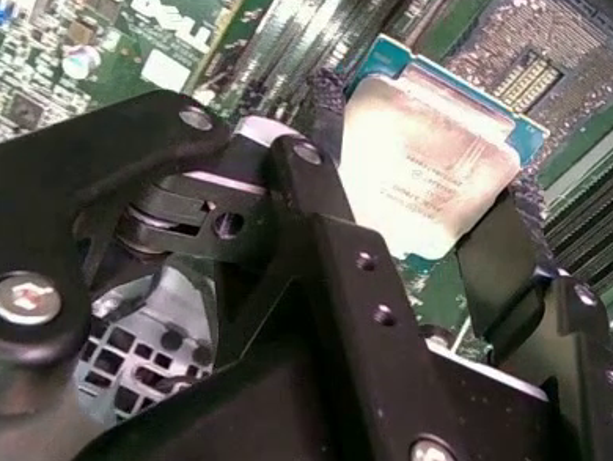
* **the point at <98, 387> range from camera:** 28.1 centimeters
* **camera range to the point at <609, 235>:** 21.4 centimeters
* **more remote of the point at <527, 329> and the point at <139, 0>:** the point at <139, 0>
* **camera-to-point at <145, 98> distance:** 10.3 centimeters
* **the point at <238, 321> z-depth:** 10.2 centimeters
* **the point at <11, 183> z distance from camera:** 7.6 centimeters
